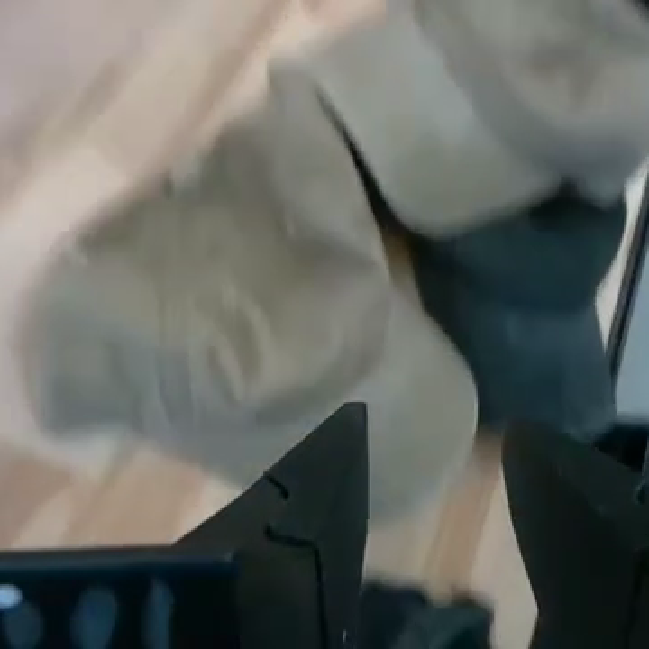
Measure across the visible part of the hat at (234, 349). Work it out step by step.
Physical size ≈ 16.4 cm
Opposite edges: (91, 428), (388, 267)
Size in pixels = √((388 − 91)² + (428 − 267)²) = 338 px
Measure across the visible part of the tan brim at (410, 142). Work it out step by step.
Physical size ≈ 6.5 cm
Opposite edges: (374, 175), (464, 94)
Size in pixels = √((464 − 374)² + (175 − 94)²) = 121 px
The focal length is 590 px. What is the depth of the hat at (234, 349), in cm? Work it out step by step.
Depth = focal length × physical size / size in pixels = 590 × 16.4 / 338 = 28.6 cm
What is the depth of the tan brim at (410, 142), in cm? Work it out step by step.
Depth = focal length × physical size / size in pixels = 590 × 6.5 / 121 = 31.7 cm
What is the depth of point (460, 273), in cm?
36.0
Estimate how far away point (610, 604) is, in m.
0.067
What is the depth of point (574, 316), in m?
0.384
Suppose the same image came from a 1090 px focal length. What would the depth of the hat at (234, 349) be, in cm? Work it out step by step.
Depth = focal length × physical size / size in pixels = 1090 × 16.4 / 338 = 52.9 cm
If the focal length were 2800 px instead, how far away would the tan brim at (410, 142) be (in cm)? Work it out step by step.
Depth = focal length × physical size / size in pixels = 2800 × 6.5 / 121 = 150.4 cm
